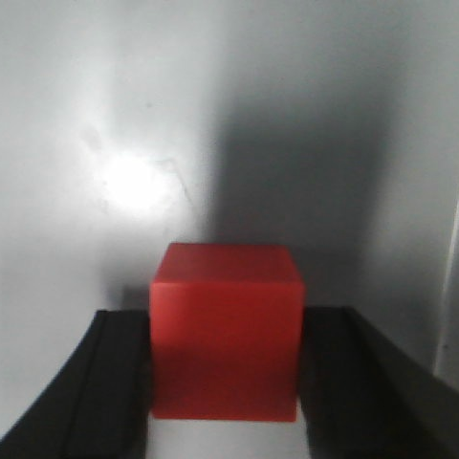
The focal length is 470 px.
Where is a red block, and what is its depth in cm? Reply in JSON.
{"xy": [227, 303], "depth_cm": 10.3}
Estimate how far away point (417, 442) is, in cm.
6.8
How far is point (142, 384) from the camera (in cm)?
9.5
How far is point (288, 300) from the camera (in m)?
0.103
